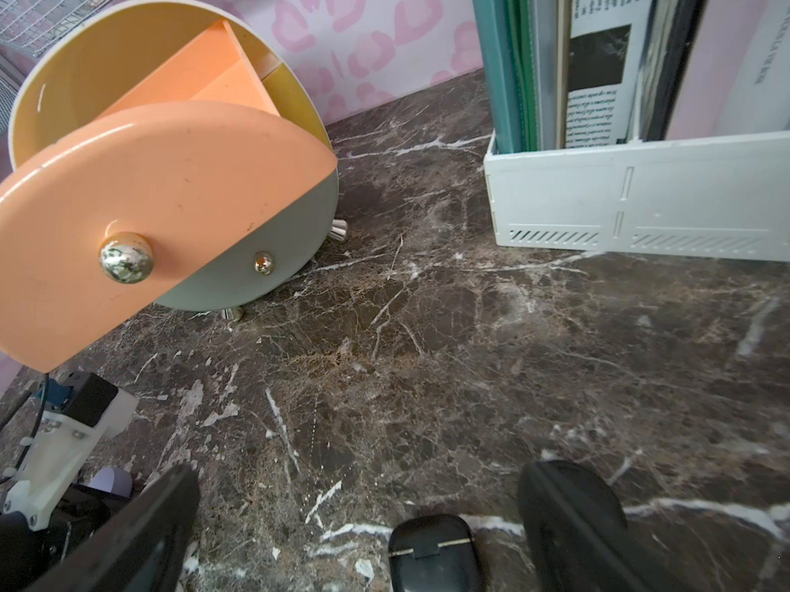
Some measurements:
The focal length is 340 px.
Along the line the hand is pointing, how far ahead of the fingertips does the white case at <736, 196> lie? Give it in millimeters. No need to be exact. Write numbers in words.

one hundred twenty-eight millimetres

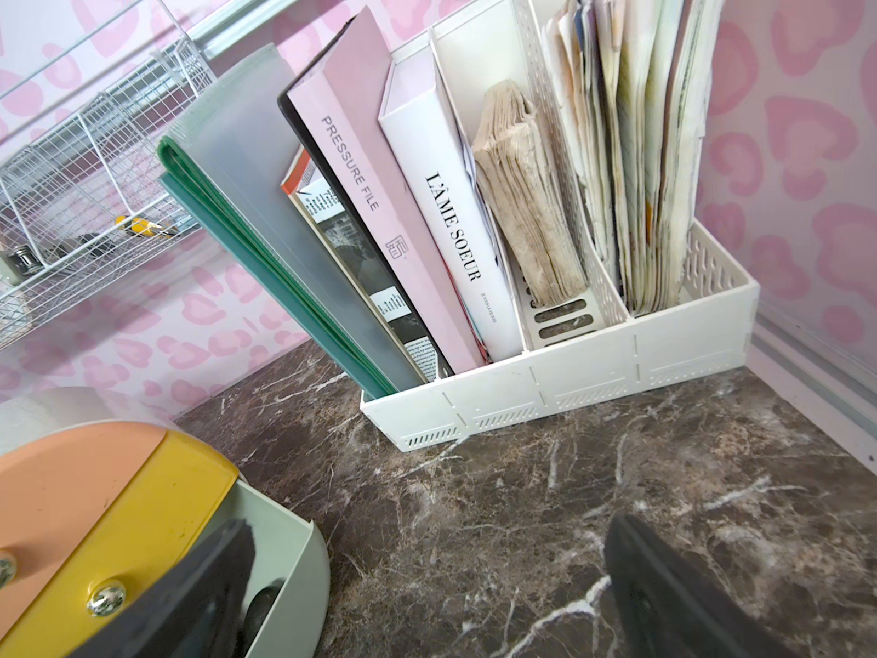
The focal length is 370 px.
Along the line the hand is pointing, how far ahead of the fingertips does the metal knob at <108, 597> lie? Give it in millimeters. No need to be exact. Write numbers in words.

ninety-eight millimetres

